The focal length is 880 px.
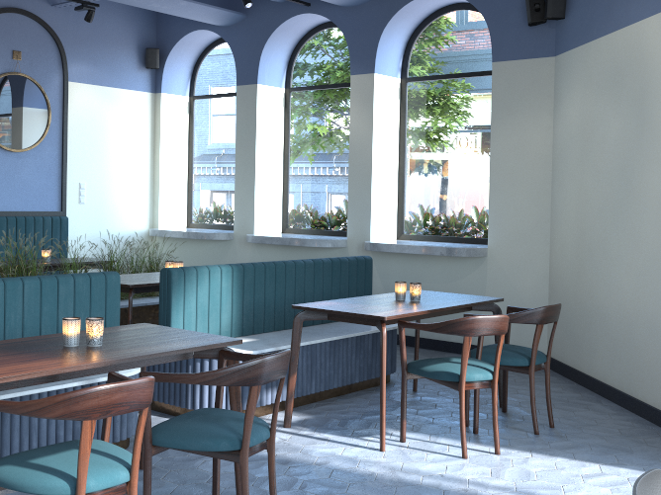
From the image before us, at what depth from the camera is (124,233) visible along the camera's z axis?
10504 mm

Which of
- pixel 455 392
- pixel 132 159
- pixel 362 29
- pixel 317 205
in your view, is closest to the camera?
pixel 455 392

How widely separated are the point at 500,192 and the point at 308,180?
269 centimetres

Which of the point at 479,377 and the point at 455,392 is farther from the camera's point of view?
the point at 455,392

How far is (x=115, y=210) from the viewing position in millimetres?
10380

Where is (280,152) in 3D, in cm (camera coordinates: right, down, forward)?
(-58, -110, 1009)

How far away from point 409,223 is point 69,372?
5.99 meters

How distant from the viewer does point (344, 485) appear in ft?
14.4

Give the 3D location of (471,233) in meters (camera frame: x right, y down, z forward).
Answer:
(1.38, -0.14, 8.69)

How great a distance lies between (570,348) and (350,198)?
2.79 metres

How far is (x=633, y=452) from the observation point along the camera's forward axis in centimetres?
515

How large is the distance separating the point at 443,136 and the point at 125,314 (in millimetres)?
3628

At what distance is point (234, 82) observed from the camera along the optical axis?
10.6 m

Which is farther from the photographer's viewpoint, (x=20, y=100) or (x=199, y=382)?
(x=20, y=100)

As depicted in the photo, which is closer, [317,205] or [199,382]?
[199,382]

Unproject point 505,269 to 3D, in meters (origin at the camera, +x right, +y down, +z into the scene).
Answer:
(1.56, 0.19, 7.94)

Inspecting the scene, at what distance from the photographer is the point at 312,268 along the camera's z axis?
6.60 meters

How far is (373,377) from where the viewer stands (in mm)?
6590

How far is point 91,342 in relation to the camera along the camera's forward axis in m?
3.73

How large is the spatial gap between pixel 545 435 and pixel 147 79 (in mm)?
7073

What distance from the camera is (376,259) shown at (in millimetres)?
8792

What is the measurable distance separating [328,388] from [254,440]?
8.63 feet

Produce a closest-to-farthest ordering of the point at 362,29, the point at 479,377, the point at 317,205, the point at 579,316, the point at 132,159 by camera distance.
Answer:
1. the point at 479,377
2. the point at 579,316
3. the point at 362,29
4. the point at 317,205
5. the point at 132,159
